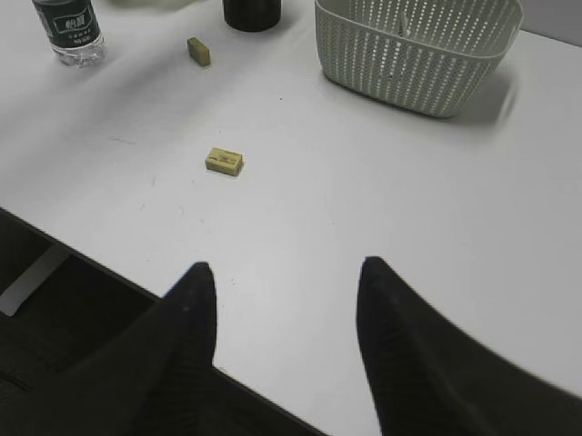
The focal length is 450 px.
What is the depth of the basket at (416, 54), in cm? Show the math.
Real size ≈ 19.1 cm
Edges: (319, 59), (501, 59)
Apparent size = 501 − 319 = 182 px
Distance = focal length × real size / apparent size = 450 × 19.1 / 182 = 47.2 cm
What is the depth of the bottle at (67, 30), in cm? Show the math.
Real size ≈ 5.5 cm
Edges: (49, 37), (97, 20)
Apparent size = √((97 − 49)² + (37 − 20)²) = 51 px
Distance = focal length × real size / apparent size = 450 × 5.5 / 51 = 48.5 cm
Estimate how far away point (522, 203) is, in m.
0.426
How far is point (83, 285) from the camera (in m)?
1.112
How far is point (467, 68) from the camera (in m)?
0.431
